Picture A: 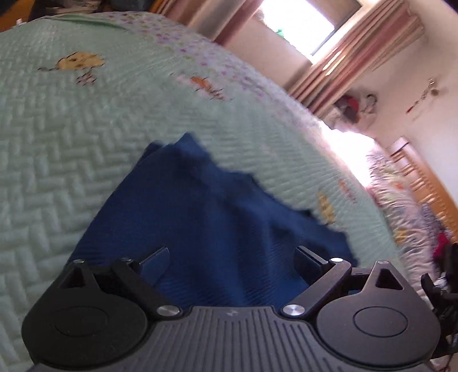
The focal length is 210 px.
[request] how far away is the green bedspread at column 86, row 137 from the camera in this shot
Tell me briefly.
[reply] Around 18.6 centimeters.
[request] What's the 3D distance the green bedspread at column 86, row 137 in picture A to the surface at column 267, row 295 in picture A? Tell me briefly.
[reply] Approximately 24.3 centimeters.
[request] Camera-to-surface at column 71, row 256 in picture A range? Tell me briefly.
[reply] That's 11.3 centimeters.
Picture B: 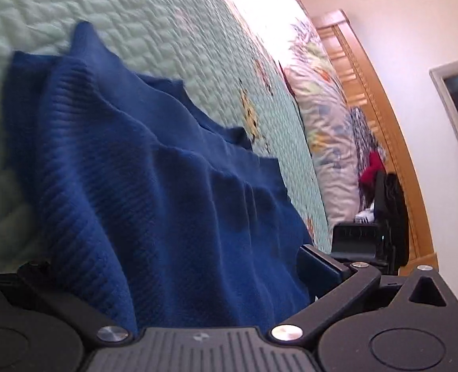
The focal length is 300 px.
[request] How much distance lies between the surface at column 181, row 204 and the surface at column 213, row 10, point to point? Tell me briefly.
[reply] Estimated: 47.2 centimeters.
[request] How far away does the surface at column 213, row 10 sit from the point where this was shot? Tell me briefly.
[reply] I'd say 48.9 centimeters.
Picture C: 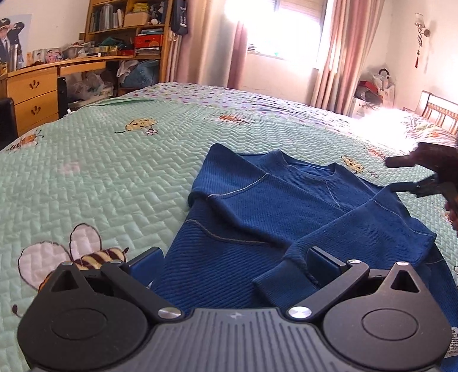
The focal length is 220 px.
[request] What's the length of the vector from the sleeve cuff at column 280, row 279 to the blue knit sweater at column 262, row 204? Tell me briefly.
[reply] They're about 12.6 centimeters apart.
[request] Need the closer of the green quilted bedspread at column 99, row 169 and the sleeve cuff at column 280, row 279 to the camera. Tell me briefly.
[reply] That would be the sleeve cuff.
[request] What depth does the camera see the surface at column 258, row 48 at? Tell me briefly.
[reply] It's about 222.4 centimeters away.
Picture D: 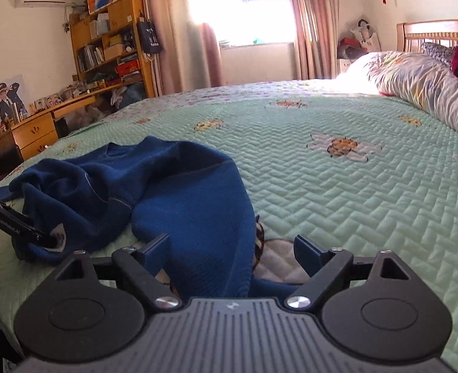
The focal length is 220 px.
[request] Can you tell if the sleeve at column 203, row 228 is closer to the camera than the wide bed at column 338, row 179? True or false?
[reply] True.
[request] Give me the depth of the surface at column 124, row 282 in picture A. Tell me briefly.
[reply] Estimated at 7.5 centimeters.
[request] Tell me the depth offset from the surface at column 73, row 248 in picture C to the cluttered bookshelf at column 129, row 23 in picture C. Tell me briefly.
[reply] 139.4 centimeters more distance.
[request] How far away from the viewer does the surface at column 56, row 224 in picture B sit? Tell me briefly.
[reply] Maybe 8.2 centimeters.
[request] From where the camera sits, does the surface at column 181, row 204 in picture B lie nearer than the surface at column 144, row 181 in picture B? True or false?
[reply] False.
